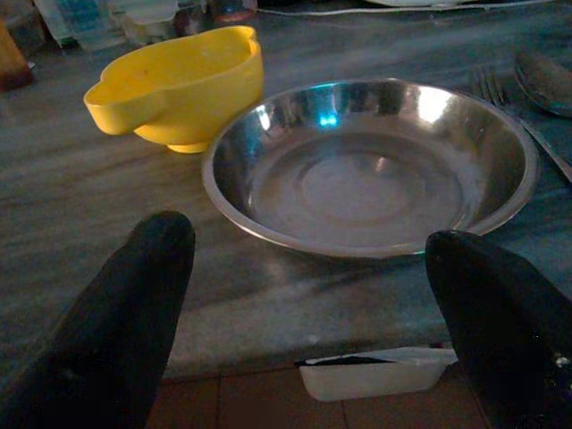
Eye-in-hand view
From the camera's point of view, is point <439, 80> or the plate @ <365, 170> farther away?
Point <439, 80>
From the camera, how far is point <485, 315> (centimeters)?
7.3 centimeters
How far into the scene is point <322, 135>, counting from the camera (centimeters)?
23.1 centimeters
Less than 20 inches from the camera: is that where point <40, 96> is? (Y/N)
Y
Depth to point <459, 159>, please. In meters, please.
0.201 meters
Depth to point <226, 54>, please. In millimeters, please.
273 millimeters
